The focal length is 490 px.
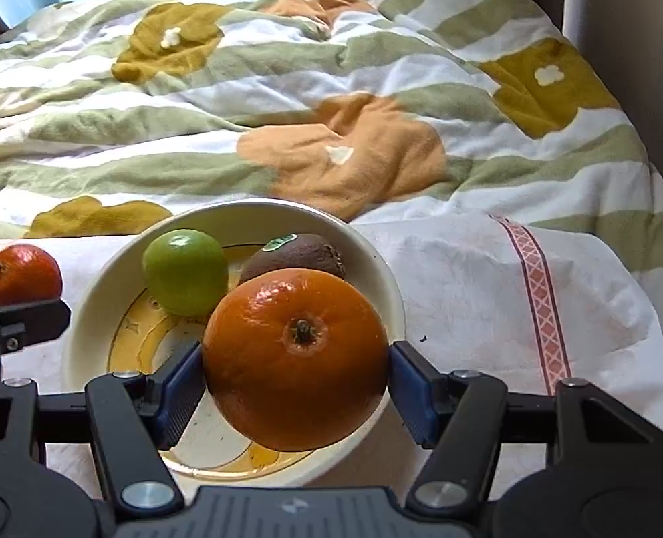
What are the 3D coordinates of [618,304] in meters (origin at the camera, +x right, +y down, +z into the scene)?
(0.180, 0.025, 0.275)

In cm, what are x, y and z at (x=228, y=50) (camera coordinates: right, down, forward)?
(-17.2, -37.1, 77.8)

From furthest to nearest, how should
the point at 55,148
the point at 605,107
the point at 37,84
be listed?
the point at 37,84
the point at 55,148
the point at 605,107

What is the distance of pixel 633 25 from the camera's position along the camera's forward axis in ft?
2.701

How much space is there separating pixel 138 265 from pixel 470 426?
285 millimetres

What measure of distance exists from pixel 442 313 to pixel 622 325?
11.6cm

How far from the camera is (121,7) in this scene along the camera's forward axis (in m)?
0.953

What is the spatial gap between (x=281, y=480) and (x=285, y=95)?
63.9 cm

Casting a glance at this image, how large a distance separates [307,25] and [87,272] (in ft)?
2.245

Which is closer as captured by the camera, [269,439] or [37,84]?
[269,439]

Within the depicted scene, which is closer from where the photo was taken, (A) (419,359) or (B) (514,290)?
(A) (419,359)

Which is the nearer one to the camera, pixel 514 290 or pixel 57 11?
pixel 514 290

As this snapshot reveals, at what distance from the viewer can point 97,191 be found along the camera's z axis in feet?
2.249

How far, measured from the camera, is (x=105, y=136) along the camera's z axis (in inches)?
29.80

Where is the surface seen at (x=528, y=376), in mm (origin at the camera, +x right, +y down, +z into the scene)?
(116, 64, 273)

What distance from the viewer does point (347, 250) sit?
0.303 meters

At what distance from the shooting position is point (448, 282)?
31.9cm

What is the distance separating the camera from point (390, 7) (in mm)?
943

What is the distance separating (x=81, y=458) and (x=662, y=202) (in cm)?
64.9

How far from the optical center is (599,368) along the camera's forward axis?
266 mm

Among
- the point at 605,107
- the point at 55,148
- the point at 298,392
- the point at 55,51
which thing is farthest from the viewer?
the point at 55,51

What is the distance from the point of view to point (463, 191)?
1.991 ft

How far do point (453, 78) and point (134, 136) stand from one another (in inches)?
20.35
